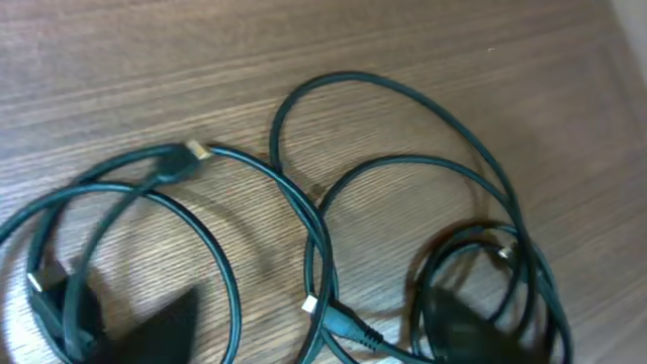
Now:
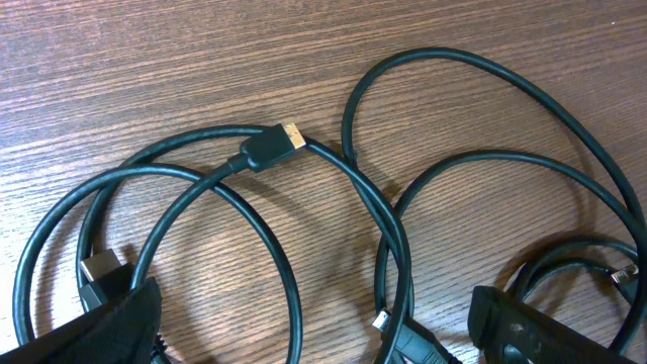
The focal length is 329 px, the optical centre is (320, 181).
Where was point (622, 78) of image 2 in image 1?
[501, 93]
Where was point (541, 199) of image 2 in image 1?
[443, 194]
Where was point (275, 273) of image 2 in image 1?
[217, 272]
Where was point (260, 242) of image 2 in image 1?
[202, 245]
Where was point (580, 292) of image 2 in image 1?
[480, 268]
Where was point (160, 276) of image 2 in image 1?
[108, 283]
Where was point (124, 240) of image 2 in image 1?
[72, 252]
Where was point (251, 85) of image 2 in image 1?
[187, 108]
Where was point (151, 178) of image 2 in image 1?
[96, 194]
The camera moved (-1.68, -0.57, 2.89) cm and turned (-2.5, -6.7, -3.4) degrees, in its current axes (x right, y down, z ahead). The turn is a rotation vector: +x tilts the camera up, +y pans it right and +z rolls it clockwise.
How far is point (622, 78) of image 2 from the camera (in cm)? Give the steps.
Match in image 1: (501, 93)
Lens distortion: small
Corrected for the turn = (501, 93) rotated by (2.5, 6.7, 3.4) degrees = (564, 83)
Parallax in x = 564 - 622 = -58 px
Pixels from centre = 564 - 320 = 244 px
Depth = (focal length * move right - pixels from centre * move ahead) / parallax = (329 * (-1.68) - 244 * 2.89) / (-58) = (-552.72 - 705.16) / (-58) = -1257.88 / (-58) = 21.7 cm
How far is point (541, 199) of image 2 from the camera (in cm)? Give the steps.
Match in image 1: (443, 194)
Lens distortion: small
Corrected for the turn = (443, 194) rotated by (2.5, 6.7, 3.4) degrees = (488, 189)
Parallax in x = 488 - 541 = -53 px
Pixels from centre = 488 - 320 = 168 px
Depth = (focal length * move right - pixels from centre * move ahead) / parallax = (329 * (-1.68) - 168 * 2.89) / (-53) = (-552.72 - 485.52) / (-53) = -1038.24 / (-53) = 19.6 cm
